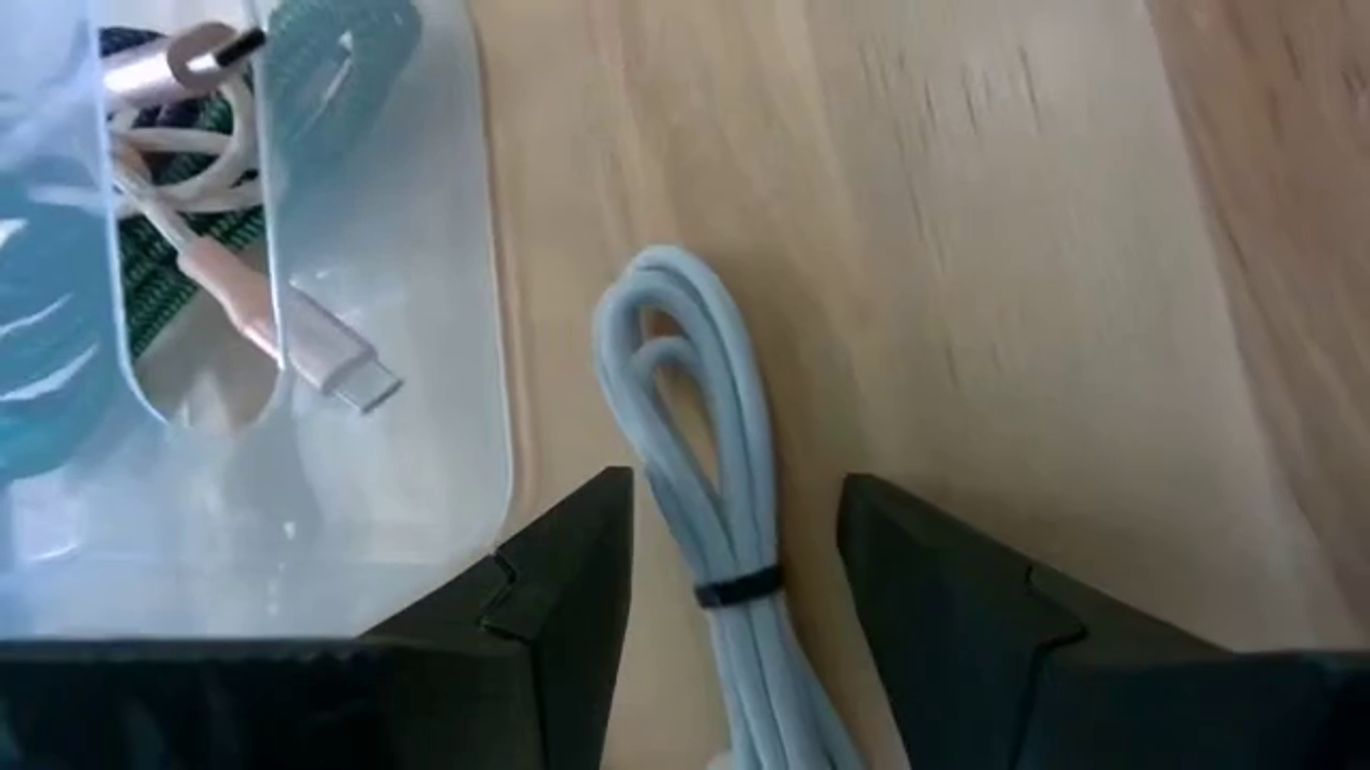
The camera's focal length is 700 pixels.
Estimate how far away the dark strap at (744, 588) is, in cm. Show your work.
Actual size ~ 1.2 cm
Edge pixels: (699, 601), (781, 578)
Size in the image = sqrt((781 - 699)**2 + (601 - 578)**2) = 85 px
Depth = focal length * actual size / size in the image = 700 * 1.2 / 85 = 9.9 cm
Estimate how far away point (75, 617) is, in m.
0.179
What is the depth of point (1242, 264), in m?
0.086
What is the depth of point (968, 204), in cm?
9.8
